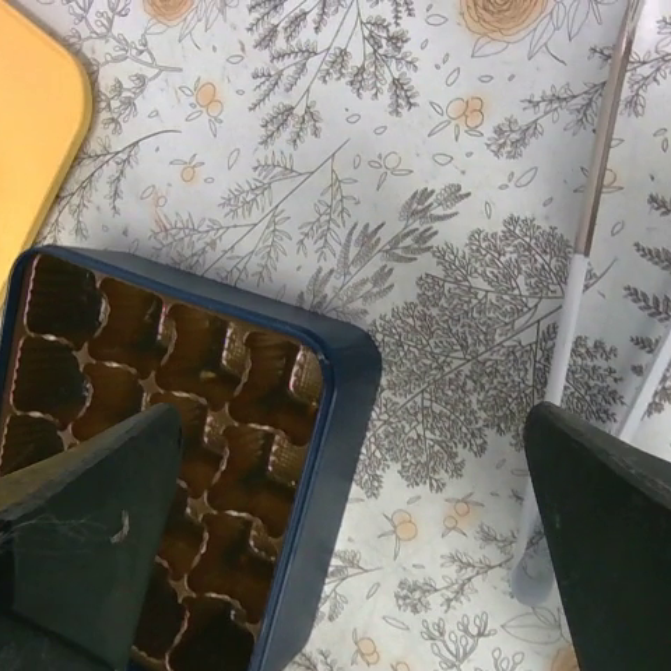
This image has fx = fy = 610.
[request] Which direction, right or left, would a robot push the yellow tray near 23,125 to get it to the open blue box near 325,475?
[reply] Right.
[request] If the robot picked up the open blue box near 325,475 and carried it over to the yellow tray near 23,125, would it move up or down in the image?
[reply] Up.
